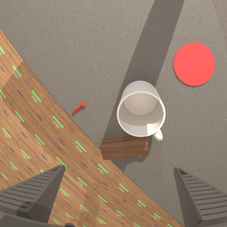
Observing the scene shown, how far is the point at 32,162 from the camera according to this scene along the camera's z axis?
125.3cm

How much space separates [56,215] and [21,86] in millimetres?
1182

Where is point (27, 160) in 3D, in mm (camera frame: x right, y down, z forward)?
(-671, 361, 1257)

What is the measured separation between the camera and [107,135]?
0.41 meters

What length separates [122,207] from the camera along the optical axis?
4.232ft

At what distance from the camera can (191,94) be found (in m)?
0.36

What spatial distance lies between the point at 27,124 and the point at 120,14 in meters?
1.06

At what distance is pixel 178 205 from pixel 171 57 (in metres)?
0.42

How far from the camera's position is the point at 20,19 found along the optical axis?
34.9cm

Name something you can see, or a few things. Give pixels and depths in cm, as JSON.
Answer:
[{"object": "block", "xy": [124, 147], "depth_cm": 38.7}, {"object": "mug", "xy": [141, 110], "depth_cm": 38.0}, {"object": "coaster", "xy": [194, 64], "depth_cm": 33.3}, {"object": "bolt", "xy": [81, 105], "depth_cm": 38.5}]

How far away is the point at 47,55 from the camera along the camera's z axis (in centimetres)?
37.0

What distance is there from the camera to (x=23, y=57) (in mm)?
378

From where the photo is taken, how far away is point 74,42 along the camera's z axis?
0.35m

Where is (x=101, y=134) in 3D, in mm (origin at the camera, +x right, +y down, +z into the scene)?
(-28, 47, 415)

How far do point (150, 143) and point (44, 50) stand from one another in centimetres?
32.2
